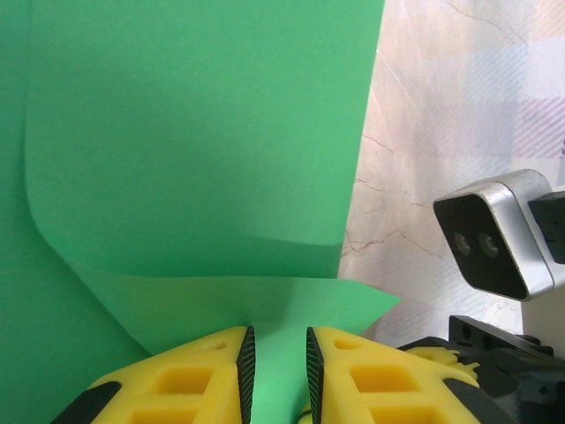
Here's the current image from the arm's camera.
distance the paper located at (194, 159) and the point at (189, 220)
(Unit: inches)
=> Approximately 0.6 inches.
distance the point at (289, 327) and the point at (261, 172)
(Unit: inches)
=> Approximately 1.8 inches.
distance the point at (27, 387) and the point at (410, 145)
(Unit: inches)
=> Approximately 6.1 inches.
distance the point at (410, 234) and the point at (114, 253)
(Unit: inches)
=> Approximately 5.5 inches.
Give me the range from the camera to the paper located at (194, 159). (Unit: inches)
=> Approximately 3.3 inches.
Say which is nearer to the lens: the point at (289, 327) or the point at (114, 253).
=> The point at (114, 253).
